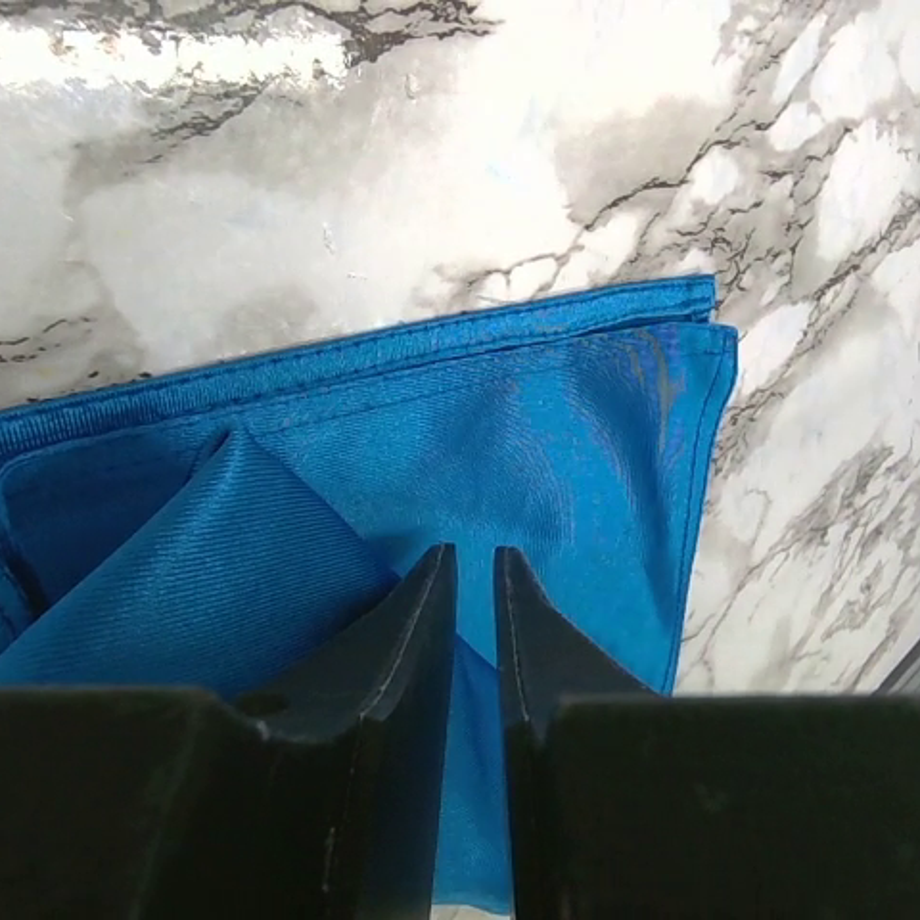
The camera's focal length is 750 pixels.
**What's the fingertip-to-target distance if the target is the bright blue soft cloth napkin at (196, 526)? (in millimetres)**
57

